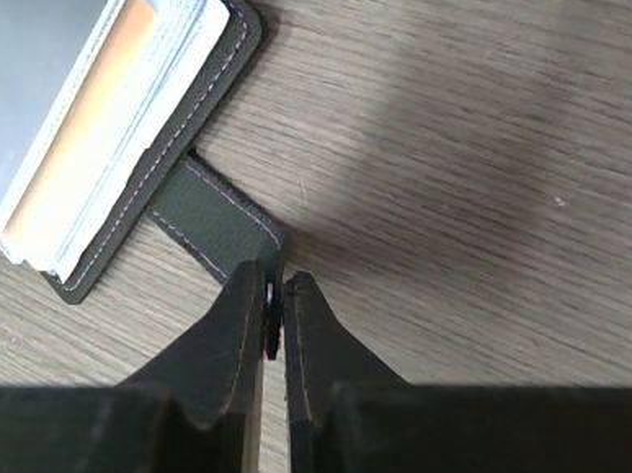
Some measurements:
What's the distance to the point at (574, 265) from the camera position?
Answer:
Approximately 132 mm
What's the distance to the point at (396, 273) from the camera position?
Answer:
Approximately 147 mm
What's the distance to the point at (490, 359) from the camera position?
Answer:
Approximately 145 mm
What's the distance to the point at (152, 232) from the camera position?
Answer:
Approximately 170 mm
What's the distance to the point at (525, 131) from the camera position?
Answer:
Approximately 126 mm
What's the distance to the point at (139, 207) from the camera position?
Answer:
Approximately 164 mm
